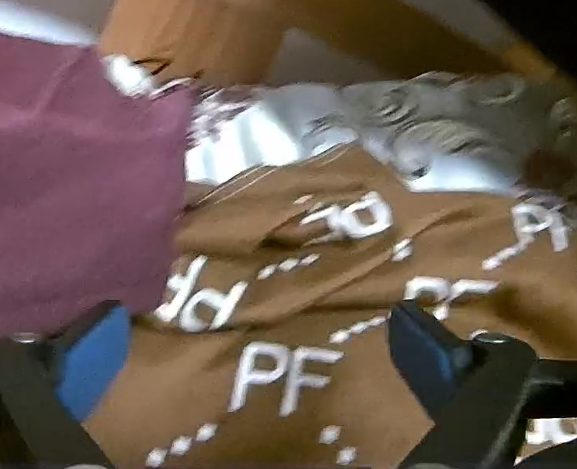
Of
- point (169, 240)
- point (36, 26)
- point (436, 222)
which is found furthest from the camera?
point (36, 26)

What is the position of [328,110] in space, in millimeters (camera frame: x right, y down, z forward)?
(23, -71, 333)

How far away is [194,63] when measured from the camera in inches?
15.56

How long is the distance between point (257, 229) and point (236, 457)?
82mm

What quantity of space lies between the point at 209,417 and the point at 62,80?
207mm

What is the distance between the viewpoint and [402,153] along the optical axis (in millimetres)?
307

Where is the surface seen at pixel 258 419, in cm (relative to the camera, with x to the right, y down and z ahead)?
(-0.9, 6.2, 18.9)

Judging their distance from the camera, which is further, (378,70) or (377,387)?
(378,70)

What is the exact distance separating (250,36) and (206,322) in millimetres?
255

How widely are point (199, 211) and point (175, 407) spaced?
0.07m

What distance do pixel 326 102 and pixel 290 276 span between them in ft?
0.53

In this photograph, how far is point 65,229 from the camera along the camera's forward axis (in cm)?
18.5

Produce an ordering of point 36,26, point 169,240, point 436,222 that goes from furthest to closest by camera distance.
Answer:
point 36,26, point 436,222, point 169,240

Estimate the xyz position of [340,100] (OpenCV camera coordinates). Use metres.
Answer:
(0.031, -0.079, 0.340)

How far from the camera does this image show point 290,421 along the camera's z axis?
189 mm

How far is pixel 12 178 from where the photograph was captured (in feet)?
0.61

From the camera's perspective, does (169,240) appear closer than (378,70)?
Yes

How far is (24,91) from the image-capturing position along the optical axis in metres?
0.29

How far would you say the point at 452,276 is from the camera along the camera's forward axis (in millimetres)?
216

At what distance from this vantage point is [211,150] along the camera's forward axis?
298 mm

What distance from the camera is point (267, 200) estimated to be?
22.3 cm

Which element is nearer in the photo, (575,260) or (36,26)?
(575,260)

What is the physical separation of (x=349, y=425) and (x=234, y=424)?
0.124 feet
